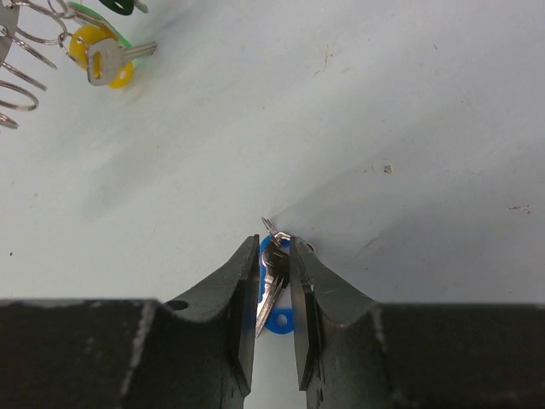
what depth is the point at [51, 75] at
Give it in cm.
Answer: It's about 22.8 centimeters away.
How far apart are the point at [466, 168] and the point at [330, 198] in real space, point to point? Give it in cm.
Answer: Approximately 6.3 centimeters.
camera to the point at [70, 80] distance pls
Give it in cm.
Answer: The camera is 22.3 centimeters from the point at [70, 80].
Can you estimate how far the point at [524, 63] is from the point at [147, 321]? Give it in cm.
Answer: Approximately 19.3 centimeters.
